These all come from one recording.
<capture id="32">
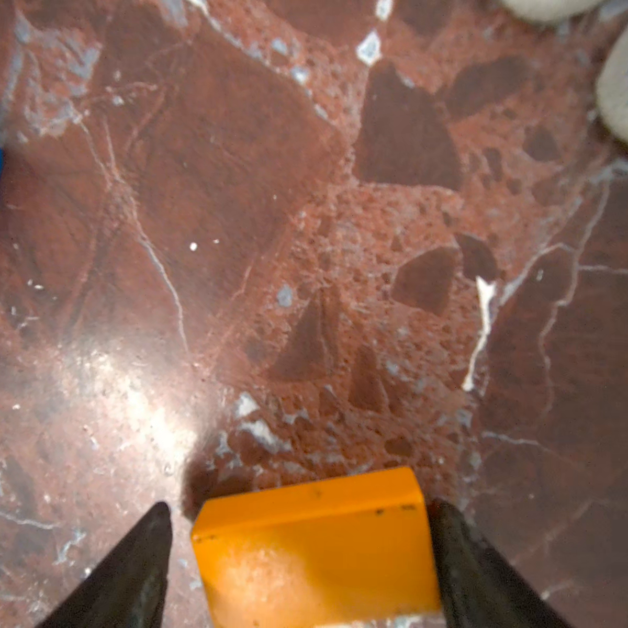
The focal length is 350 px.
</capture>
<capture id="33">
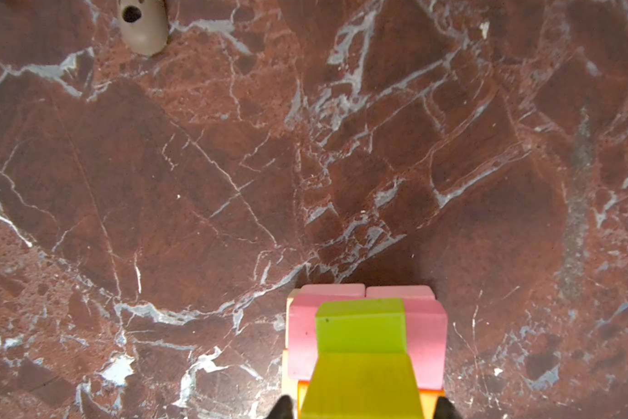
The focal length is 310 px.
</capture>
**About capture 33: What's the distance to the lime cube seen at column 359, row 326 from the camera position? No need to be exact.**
That's 10 cm.

